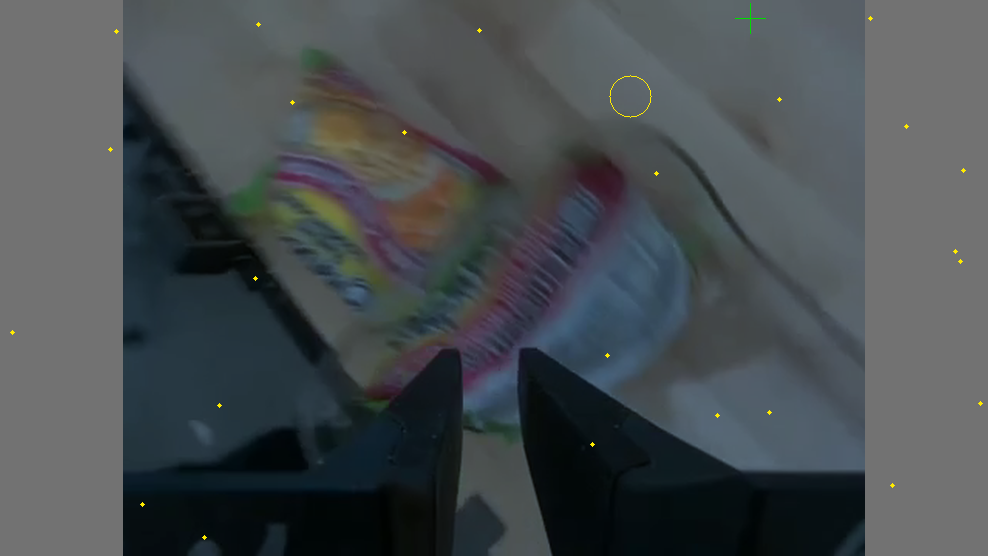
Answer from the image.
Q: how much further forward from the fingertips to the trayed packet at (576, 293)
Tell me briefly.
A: Around 0.06 metres to go.
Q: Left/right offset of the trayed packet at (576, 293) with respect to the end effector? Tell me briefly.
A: Close to 0.03 metres right.
